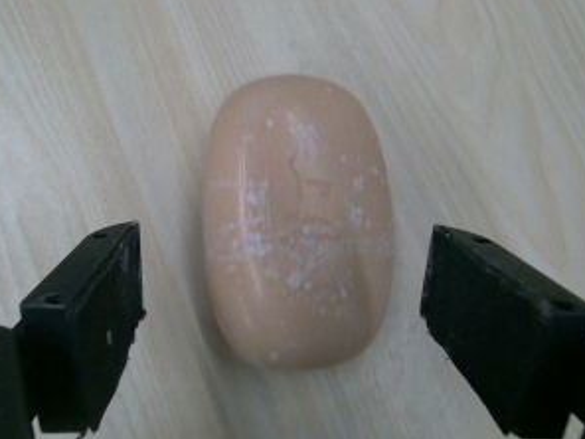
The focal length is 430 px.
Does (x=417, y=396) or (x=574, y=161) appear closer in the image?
(x=417, y=396)

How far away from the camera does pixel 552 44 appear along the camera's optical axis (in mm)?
186

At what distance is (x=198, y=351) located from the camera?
13.9cm

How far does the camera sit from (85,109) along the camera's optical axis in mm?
143

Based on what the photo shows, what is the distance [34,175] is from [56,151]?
0.01m

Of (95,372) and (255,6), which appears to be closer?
(95,372)

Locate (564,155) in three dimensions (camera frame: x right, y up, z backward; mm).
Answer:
(104, 25, -180)

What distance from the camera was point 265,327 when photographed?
12.1 cm

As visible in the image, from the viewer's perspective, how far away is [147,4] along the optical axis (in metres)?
0.15

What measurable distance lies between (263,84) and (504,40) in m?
0.11

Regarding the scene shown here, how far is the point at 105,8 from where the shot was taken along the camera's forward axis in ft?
0.49

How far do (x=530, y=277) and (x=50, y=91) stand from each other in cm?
15.0

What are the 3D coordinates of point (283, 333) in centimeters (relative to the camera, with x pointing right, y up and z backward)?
(-0.3, -3.2, -12.1)

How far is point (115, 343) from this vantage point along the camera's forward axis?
0.254 feet

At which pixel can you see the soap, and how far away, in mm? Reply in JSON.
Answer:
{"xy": [299, 220], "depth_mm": 125}

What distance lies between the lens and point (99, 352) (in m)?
0.07

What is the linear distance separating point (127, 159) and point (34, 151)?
31mm

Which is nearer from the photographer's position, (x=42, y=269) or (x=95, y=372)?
(x=95, y=372)
